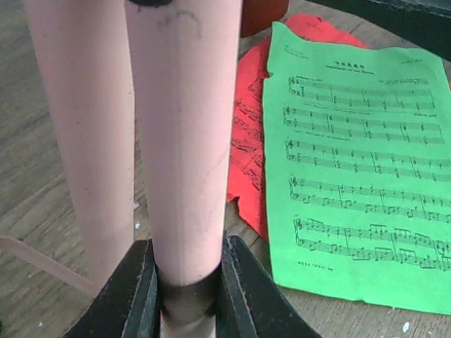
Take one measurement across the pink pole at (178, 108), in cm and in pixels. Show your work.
Actual size ≈ 1.4 cm
Endpoints: (137, 105), (231, 113)
Size in the image = √((231 − 137)² + (113 − 105)²) = 94 px
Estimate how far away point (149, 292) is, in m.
0.067
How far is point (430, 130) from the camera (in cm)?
42.1
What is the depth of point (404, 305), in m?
0.309
